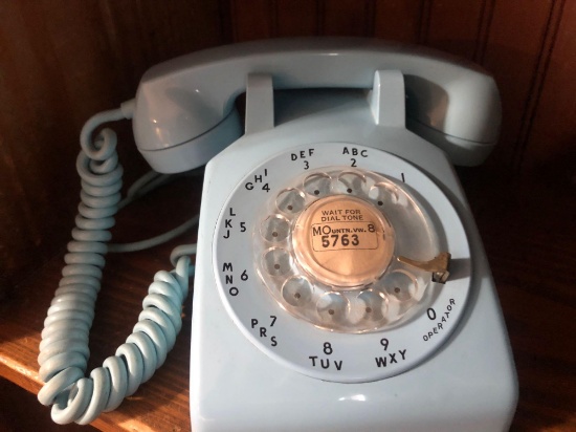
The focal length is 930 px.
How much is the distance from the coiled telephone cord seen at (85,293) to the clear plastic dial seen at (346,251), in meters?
About 0.150 m apart.
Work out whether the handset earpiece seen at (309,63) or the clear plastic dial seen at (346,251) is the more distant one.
The handset earpiece, I'd say.
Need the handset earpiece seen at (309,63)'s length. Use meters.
It's 0.187 m long.
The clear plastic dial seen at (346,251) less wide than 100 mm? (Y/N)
Y.
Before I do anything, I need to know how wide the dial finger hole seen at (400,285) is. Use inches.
0.5 in, roughly.
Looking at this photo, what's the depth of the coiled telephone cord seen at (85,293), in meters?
0.484 m from the camera.
